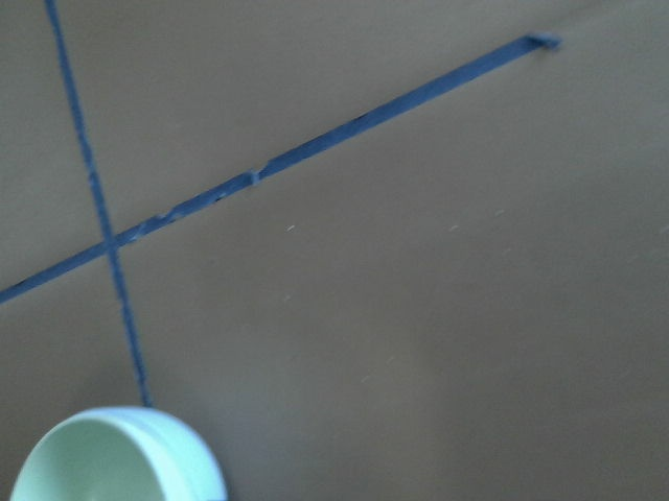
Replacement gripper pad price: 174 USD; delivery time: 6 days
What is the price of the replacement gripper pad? The replacement gripper pad costs 174 USD.
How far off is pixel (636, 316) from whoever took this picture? approx. 23.7 centimetres
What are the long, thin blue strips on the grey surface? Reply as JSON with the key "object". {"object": "tape"}
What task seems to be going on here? Unclear, perhaps handling a round container
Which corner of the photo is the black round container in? Bottom left, but it's pale, not black.
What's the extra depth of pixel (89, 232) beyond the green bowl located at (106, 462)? approx. 4.7 centimetres
